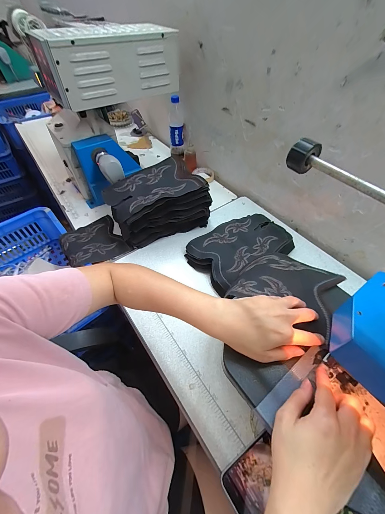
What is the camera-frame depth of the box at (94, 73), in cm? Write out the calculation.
Edge pixels: (39, 71), (178, 54)
Real size across the line of sight ≈ 38.6 cm
Size in the image = √((178 − 39)² + (71 − 54)²) = 140 px
Focal length ≈ 220 px
Distance from the camera = focal length × real size ÷ size in the image = 220 × 38.6 ÷ 140 = 60.7 cm
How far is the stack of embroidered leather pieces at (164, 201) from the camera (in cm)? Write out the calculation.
Edge pixels: (117, 224), (207, 182)
Real size across the line of sight ≈ 29.2 cm
Size in the image = √((207 − 117)² + (224 − 182)²) = 99 px
Distance from the camera = focal length × real size ÷ size in the image = 220 × 29.2 ÷ 99 = 64.9 cm
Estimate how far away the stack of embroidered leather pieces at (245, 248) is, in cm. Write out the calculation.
Edge pixels: (199, 270), (273, 221)
Real size across the line of sight ≈ 25.6 cm
Size in the image = √((273 − 199)² + (270 − 221)²) = 89 px
Distance from the camera = focal length × real size ÷ size in the image = 220 × 25.6 ÷ 89 = 63.3 cm
